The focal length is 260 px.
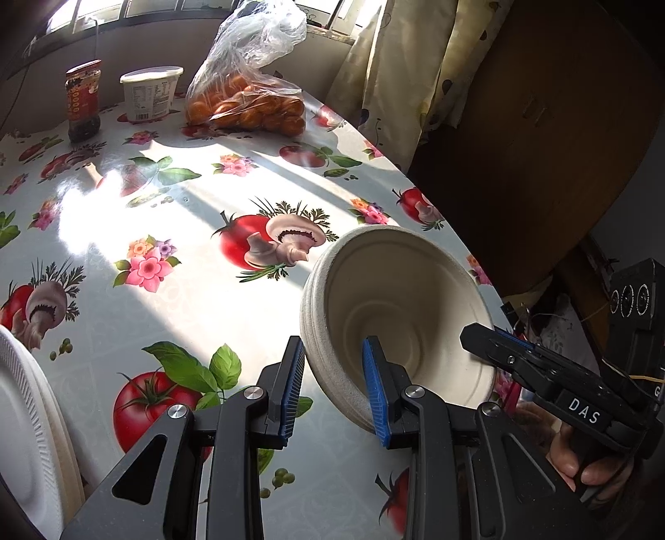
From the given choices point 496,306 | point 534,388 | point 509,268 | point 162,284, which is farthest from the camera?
point 509,268

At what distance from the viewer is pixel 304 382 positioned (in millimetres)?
158

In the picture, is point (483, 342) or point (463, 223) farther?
point (463, 223)

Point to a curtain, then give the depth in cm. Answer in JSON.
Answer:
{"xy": [398, 74], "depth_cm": 42.2}

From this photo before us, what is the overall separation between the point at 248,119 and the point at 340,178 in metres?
0.178

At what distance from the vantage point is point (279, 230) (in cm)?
23.3

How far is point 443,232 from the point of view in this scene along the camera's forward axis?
1.087 ft

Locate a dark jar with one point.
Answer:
(83,99)

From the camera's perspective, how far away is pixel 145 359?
126mm

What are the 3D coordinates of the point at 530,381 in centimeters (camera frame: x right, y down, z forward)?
(10.4, 5.3, 9.4)

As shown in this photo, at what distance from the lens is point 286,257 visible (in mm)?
217

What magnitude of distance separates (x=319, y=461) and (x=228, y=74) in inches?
18.97

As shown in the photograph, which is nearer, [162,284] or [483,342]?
[483,342]

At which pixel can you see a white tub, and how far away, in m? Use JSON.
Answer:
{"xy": [152, 94], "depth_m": 0.250}

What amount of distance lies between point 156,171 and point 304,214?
0.186 metres

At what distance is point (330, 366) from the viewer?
98mm

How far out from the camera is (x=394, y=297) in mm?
180

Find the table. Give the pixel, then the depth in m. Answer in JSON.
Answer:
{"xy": [174, 299], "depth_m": 0.158}

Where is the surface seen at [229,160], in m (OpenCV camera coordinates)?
(-0.126, -0.147, 0.277)

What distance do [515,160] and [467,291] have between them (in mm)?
845

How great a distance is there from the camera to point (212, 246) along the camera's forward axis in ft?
0.644
